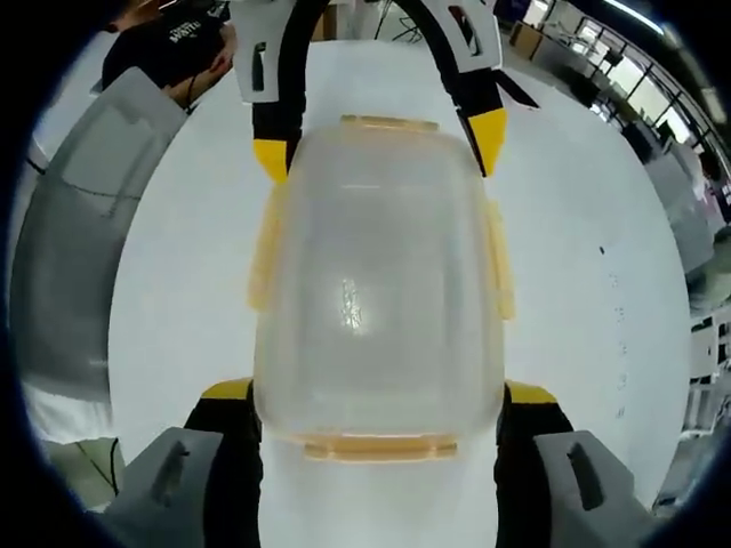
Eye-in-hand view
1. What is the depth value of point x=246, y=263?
17.3 cm.
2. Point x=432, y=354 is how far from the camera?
15.9 cm.
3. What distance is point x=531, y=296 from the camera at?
17.8 cm.
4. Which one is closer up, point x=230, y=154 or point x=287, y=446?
Point x=287, y=446.
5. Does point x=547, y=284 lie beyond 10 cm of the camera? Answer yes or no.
Yes.
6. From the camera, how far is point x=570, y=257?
19.3 cm.
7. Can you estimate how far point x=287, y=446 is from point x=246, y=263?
14.5 cm.
